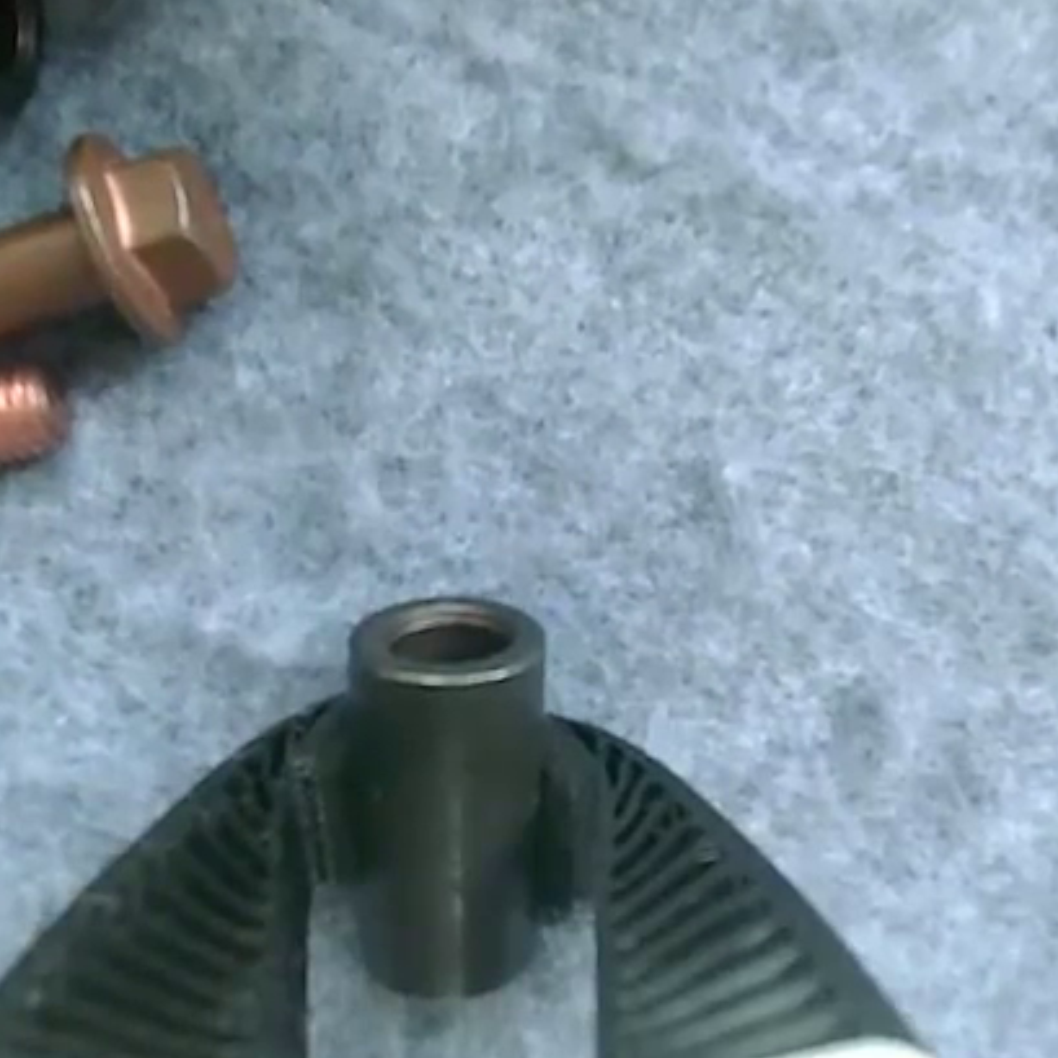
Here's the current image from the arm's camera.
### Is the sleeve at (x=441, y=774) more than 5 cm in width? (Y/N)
N.

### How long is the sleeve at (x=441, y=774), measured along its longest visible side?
3.7 cm.

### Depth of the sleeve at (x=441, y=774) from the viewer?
10.5 cm.

